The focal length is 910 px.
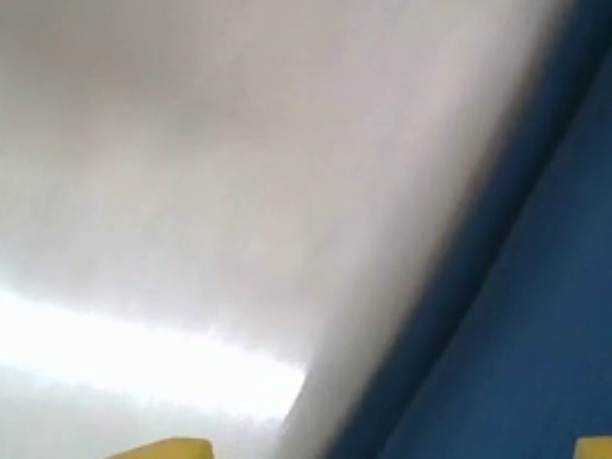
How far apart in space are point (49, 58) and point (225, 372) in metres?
0.057

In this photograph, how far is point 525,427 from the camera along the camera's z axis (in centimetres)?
15.8

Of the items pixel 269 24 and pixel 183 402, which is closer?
pixel 269 24

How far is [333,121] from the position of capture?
0.131m

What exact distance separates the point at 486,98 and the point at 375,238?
28 mm

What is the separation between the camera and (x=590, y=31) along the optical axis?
5.28 inches

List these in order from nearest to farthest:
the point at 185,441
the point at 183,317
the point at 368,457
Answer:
the point at 185,441 → the point at 183,317 → the point at 368,457

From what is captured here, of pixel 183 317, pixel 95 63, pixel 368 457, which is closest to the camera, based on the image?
pixel 95 63

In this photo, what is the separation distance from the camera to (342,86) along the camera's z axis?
0.424 ft

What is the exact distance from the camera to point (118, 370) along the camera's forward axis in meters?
0.142

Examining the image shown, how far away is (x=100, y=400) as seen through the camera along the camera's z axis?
0.144 m

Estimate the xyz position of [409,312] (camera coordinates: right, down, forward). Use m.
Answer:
(0.017, 0.013, 0.150)

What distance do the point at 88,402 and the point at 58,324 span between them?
0.015 metres

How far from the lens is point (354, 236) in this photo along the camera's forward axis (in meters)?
0.141

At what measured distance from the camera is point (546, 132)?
0.462 feet

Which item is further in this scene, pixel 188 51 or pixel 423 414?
pixel 423 414

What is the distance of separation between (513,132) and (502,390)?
0.045 meters

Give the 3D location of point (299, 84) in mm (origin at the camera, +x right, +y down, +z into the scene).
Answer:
(-1, -21, 127)

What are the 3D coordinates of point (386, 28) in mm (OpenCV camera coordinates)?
(12, -29, 127)

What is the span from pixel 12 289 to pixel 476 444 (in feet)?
0.262

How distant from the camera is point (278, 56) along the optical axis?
0.125 meters

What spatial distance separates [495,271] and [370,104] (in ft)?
0.121

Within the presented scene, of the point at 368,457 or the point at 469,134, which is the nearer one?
the point at 469,134
